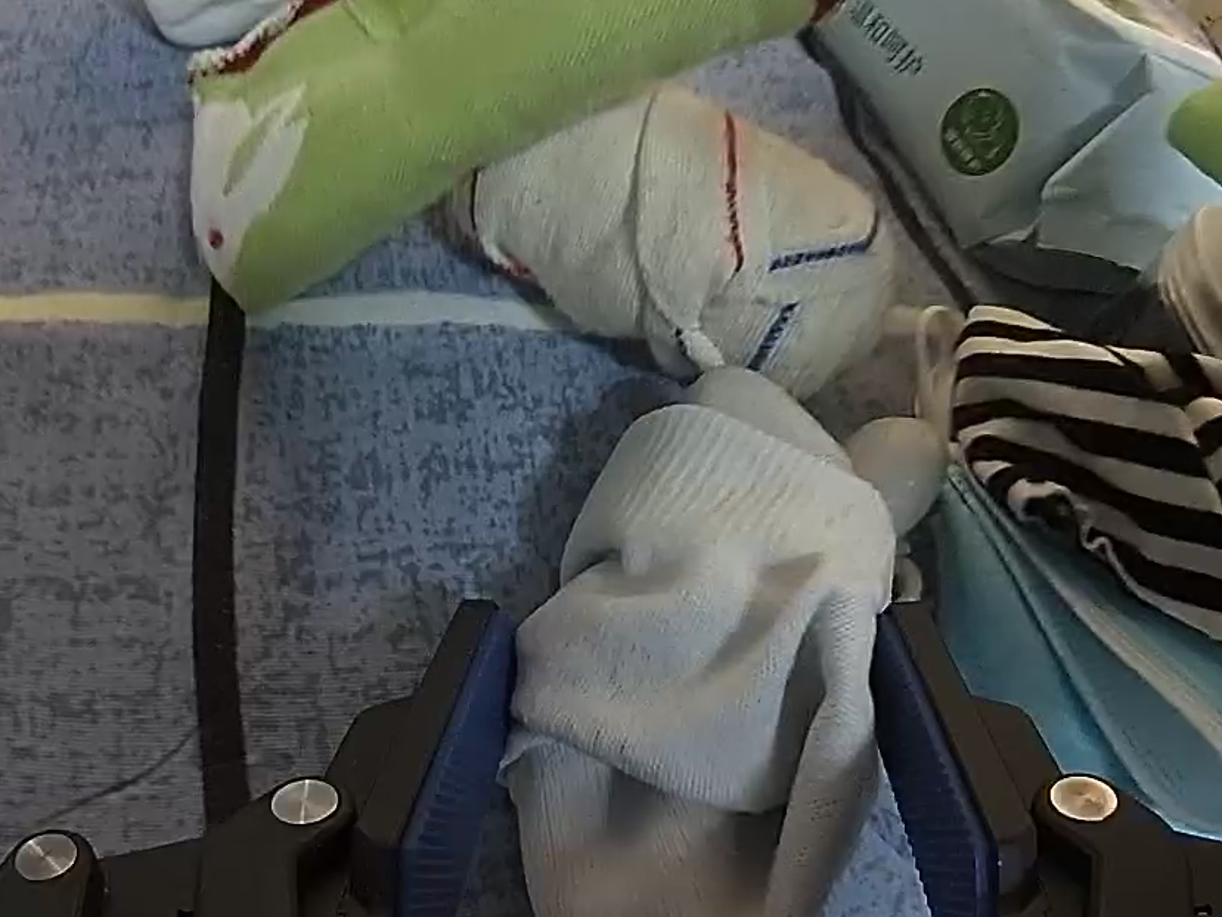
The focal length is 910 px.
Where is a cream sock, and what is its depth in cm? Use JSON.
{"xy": [689, 229], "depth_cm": 14.1}
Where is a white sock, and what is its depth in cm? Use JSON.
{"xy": [716, 671], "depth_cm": 10.0}
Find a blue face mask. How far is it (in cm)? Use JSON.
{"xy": [1101, 691], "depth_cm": 12.5}
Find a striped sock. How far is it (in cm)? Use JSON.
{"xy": [1163, 485], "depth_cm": 13.1}
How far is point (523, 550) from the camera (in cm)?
14.0
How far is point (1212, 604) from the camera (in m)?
0.127
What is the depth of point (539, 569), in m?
0.139
